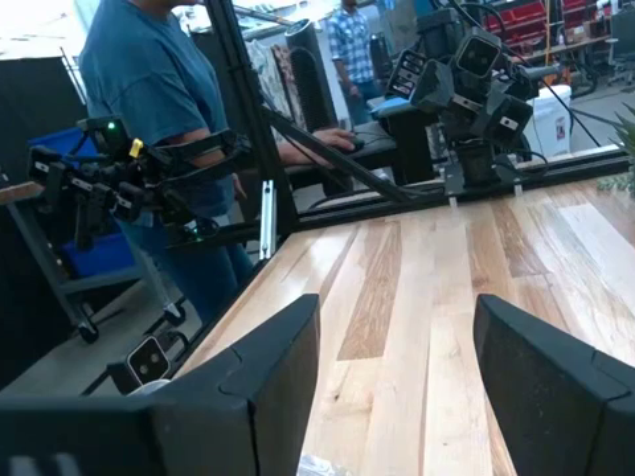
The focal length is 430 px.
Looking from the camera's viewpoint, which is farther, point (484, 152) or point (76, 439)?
point (484, 152)

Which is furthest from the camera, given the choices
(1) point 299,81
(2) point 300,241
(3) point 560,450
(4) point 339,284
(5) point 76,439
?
(1) point 299,81

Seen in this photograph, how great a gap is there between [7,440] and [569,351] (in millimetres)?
76

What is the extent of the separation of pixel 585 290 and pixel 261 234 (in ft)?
1.57

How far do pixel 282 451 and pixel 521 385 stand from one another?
0.04 meters

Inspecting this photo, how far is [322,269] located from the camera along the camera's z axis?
56.9 centimetres

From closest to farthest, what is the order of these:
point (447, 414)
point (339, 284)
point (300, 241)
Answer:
point (447, 414) → point (339, 284) → point (300, 241)

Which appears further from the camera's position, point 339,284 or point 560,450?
point 339,284

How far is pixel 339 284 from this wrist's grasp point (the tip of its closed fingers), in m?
0.40

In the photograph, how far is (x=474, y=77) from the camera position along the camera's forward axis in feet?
1.83

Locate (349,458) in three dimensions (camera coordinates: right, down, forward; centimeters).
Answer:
(2.0, 13.5, 25.9)

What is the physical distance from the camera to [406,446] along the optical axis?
253mm

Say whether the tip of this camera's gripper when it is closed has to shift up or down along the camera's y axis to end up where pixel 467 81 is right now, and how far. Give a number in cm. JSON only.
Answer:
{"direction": "up", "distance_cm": 23.1}

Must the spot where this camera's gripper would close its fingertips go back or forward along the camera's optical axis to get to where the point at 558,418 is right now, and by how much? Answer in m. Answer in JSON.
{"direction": "back", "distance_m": 0.043}

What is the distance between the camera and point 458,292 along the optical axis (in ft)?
1.38

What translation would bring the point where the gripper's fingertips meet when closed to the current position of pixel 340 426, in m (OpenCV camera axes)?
(-0.004, 0.109, 0.180)

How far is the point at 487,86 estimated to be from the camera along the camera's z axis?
0.57 m

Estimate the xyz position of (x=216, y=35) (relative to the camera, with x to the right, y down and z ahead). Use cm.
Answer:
(-15.0, -30.4, 65.4)

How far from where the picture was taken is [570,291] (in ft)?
1.19

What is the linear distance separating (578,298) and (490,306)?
12.72 inches

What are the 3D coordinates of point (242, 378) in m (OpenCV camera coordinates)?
(-0.011, 0.021, 0.064)

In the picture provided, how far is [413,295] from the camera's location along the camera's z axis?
1.426 feet

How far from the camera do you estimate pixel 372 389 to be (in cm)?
31.8

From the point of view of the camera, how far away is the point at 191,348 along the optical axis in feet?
1.60

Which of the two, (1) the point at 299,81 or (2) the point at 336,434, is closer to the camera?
(2) the point at 336,434

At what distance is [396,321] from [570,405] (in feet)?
1.13

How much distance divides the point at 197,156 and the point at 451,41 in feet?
1.43
